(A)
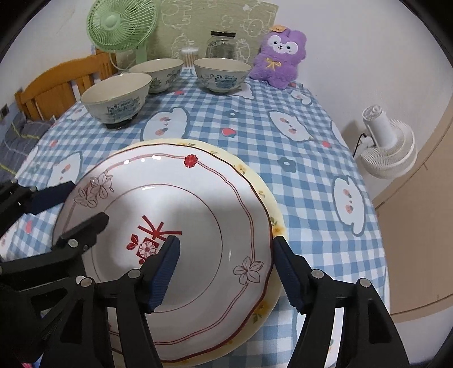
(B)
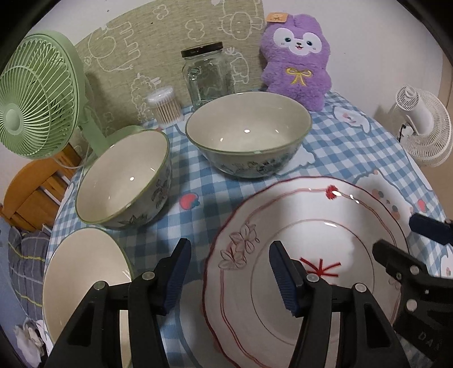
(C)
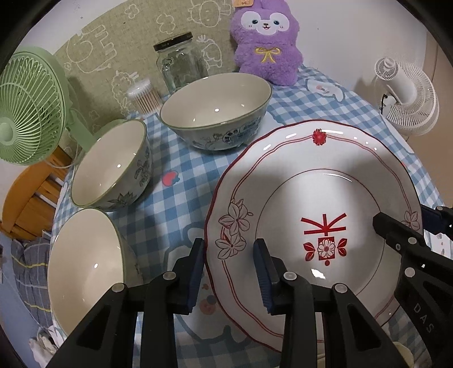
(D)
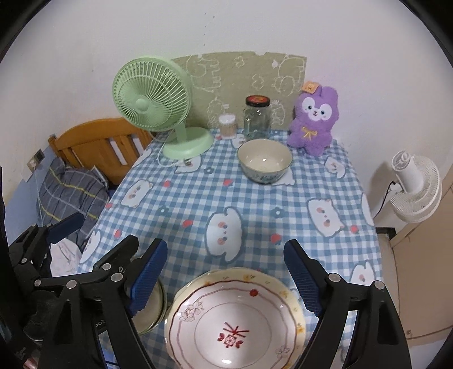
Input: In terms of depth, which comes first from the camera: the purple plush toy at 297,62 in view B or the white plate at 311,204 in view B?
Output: The white plate
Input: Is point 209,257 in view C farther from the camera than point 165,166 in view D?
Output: No
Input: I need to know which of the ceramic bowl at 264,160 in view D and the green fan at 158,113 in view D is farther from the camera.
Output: The ceramic bowl
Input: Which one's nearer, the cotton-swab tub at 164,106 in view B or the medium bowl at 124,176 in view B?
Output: The medium bowl
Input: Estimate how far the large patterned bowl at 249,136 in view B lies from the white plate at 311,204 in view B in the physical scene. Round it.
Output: 11 cm
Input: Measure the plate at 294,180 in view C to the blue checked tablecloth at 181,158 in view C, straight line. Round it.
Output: 15 cm
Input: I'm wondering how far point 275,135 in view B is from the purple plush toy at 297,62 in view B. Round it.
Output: 17 cm
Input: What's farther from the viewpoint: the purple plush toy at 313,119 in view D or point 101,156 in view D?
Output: Point 101,156 in view D
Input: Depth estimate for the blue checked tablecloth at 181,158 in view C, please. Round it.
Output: 23 cm
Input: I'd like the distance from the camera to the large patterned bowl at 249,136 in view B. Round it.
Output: 20 cm
